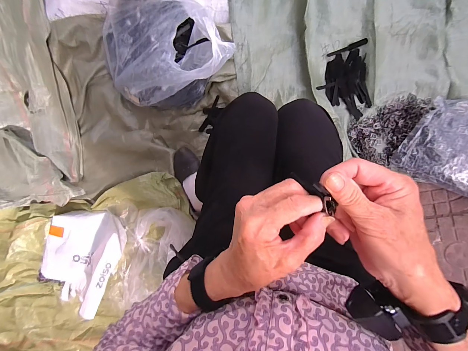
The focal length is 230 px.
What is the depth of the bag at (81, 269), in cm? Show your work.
Opposite edges: (101, 211), (62, 300)
True size ≈ 31.1 cm
Apparent size = sqrt((101 - 62)^2 + (300 - 211)^2) = 97 px
Depth = focal length * true size / apparent size = 230 * 31.1 / 97 = 73.7 cm
